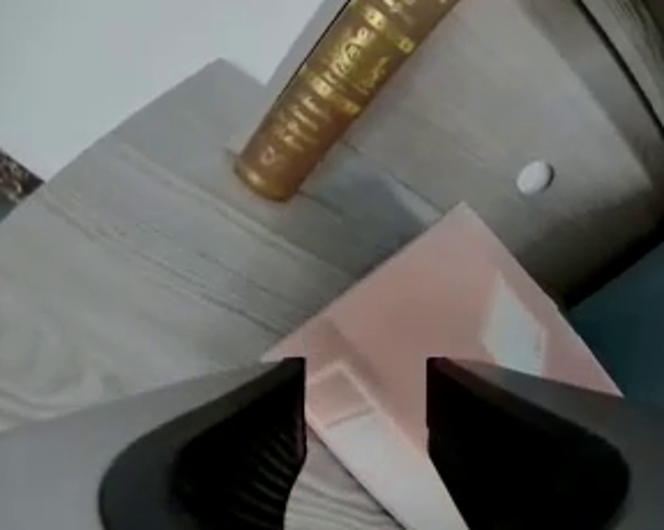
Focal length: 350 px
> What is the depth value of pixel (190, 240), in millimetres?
179 millimetres
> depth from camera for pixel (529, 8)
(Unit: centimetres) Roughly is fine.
24 centimetres
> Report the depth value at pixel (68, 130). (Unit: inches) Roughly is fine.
16 inches
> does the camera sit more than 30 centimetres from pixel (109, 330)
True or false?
false
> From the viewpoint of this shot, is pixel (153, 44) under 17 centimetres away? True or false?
false
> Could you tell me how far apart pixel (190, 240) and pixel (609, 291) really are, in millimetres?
578 millimetres
